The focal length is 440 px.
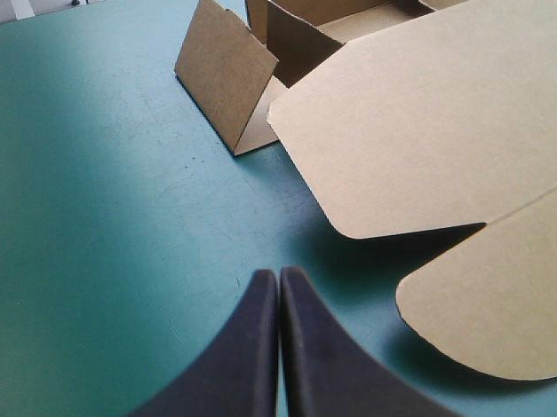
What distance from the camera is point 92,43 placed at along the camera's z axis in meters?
0.592

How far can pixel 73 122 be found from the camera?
18.61 inches

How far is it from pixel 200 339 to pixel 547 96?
0.285m

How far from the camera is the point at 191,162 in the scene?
0.421 meters

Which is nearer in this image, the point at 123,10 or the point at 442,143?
the point at 442,143

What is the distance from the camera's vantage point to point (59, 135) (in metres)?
0.460

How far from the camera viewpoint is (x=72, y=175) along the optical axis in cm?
41.8

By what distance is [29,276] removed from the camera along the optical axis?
34.4 cm

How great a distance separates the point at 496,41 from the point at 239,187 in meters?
0.235

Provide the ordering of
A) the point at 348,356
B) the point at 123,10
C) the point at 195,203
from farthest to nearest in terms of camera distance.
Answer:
the point at 123,10, the point at 195,203, the point at 348,356

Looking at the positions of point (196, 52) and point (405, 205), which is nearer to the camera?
point (405, 205)

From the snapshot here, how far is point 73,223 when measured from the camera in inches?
14.86

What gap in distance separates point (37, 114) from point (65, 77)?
0.241 feet

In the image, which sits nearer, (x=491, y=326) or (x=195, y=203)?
(x=491, y=326)

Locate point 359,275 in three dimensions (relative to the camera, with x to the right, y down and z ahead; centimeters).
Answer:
(6.0, 4.9, 32.9)

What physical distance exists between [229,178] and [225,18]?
0.580 feet

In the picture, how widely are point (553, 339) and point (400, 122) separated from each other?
15.8 centimetres

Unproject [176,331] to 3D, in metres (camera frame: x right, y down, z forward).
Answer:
(-0.070, 0.084, 0.307)

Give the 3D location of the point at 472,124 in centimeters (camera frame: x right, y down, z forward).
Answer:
(13.0, -5.7, 29.7)

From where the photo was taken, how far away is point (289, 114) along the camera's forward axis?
337 millimetres

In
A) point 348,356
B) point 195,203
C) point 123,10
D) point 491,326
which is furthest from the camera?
point 123,10

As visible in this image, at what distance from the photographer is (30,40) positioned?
60.7 cm
